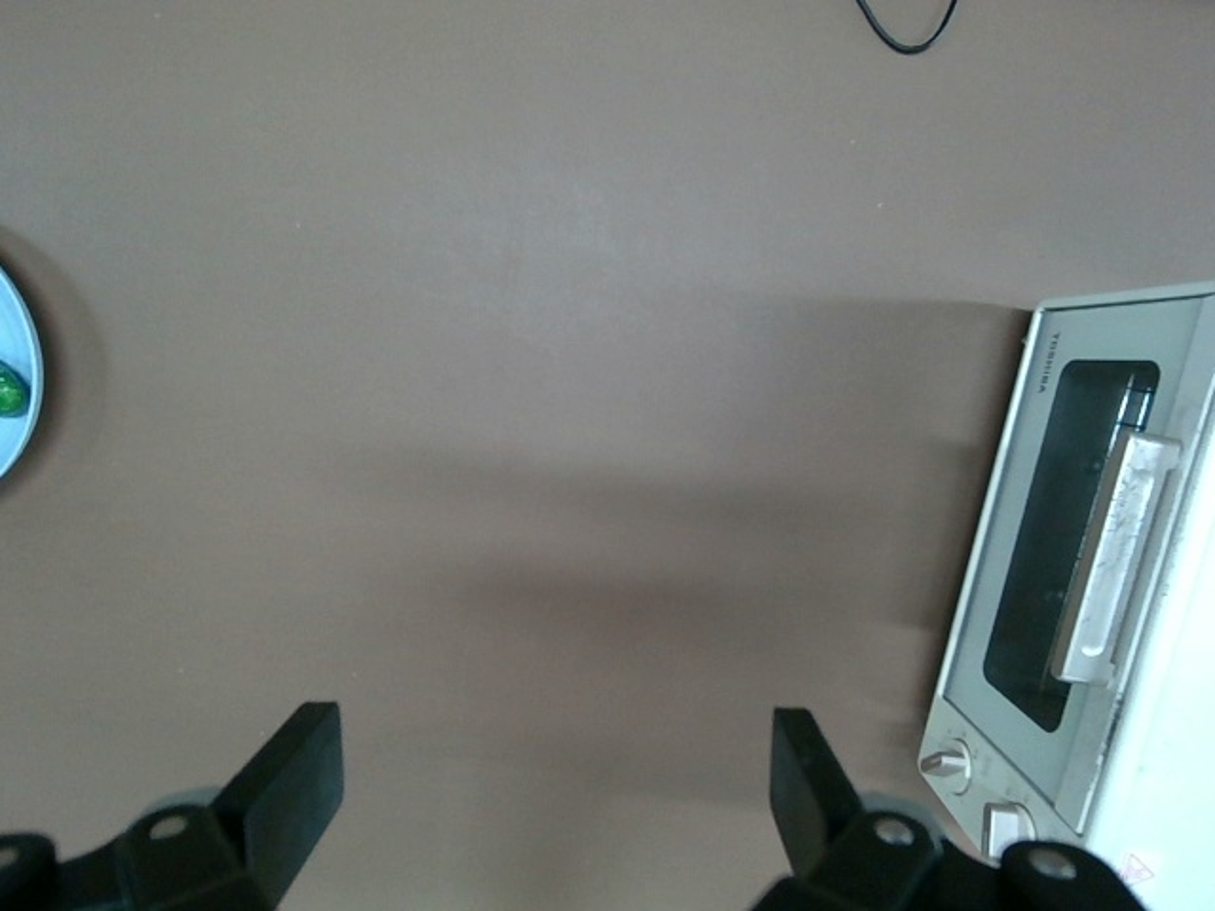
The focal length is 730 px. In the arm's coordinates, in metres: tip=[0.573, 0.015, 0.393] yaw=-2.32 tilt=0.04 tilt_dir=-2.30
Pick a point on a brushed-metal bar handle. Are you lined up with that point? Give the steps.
Brushed-metal bar handle: at (1119, 558)
Spot straight below the gripper: (586, 460)
Gap right in the image ≈ 0.276 m
Gap up in the image ≈ -0.033 m
Image right, in the arm's axes = (cos(yaw), sin(yaw)) = (cos(-2.32), sin(-2.32)) = (-0.681, -0.732)
Image up, in the arm's axes = (-sin(yaw), cos(yaw)) = (0.732, -0.681)
Move = gap right * image right + gap up * image up = 0.276 * (-0.681, -0.732) + (-0.033) * (0.732, -0.681) = (-0.212, -0.180) m
Goal = tip + move = (0.573, 0.015) + (-0.212, -0.180) = (0.361, -0.165) m
Distance to move = sqrt((-0.212)^2 + (-0.180)^2) = 0.278 m
Lined up (within 0.02 m)? 0.278 >= 0.02, so no
